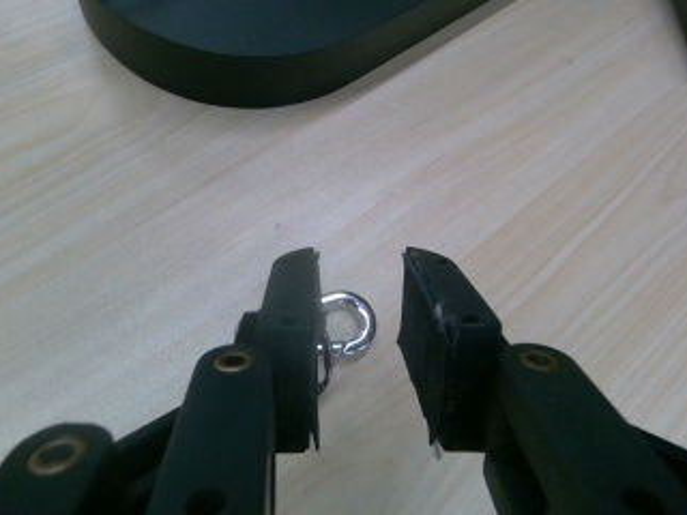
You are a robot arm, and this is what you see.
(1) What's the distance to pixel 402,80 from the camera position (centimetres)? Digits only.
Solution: 21.3
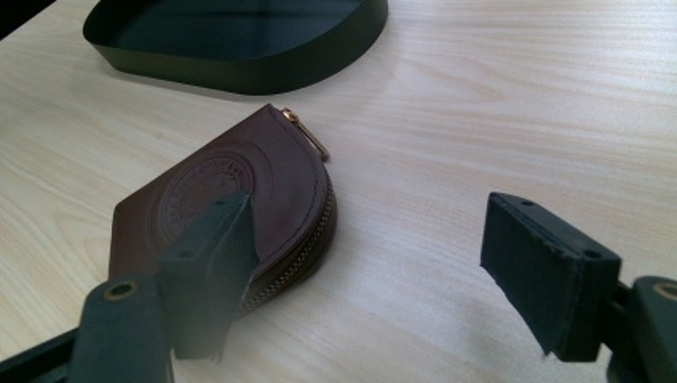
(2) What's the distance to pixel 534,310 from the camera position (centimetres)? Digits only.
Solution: 7.6
